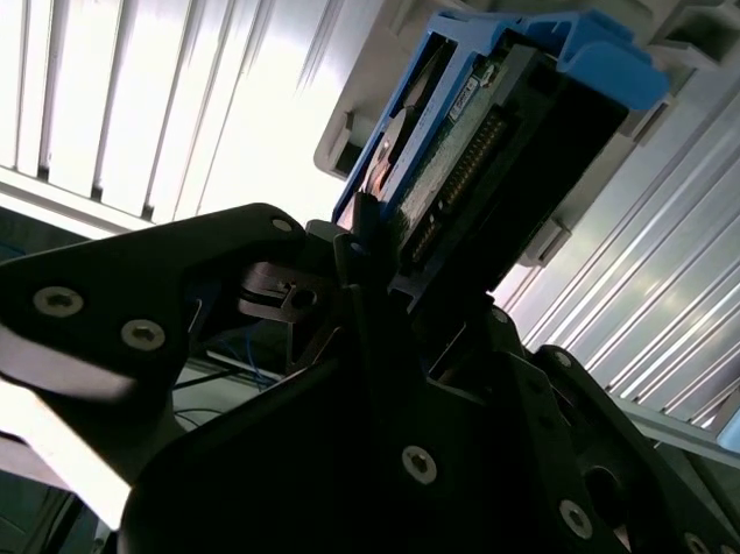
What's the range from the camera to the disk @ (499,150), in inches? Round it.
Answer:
4 inches
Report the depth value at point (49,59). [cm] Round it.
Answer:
31 centimeters
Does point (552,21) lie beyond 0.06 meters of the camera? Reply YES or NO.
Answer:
YES
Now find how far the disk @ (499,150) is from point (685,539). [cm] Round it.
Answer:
8 centimeters
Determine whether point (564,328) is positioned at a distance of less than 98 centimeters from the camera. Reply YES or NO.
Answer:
YES
